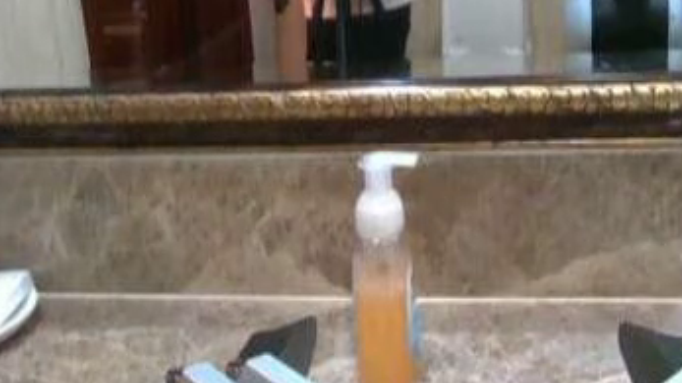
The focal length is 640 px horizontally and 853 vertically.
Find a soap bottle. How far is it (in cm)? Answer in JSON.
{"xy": [382, 307], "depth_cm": 51.4}
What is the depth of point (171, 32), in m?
1.885
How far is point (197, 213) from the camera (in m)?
0.644
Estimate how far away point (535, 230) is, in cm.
61.3
